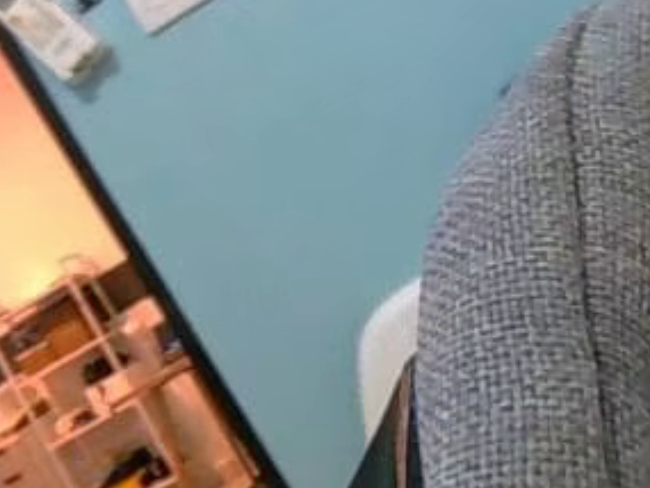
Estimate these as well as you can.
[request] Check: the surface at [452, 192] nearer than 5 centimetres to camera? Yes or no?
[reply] no
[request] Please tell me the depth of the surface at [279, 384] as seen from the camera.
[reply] roughly 99.6 centimetres
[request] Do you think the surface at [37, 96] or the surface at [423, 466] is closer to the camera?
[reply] the surface at [423, 466]
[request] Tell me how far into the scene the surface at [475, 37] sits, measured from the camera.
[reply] roughly 89.6 centimetres
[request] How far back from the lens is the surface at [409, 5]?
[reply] roughly 89.9 centimetres
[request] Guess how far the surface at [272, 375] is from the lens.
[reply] roughly 99.5 centimetres
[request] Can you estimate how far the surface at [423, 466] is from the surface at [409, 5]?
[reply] roughly 86.8 centimetres
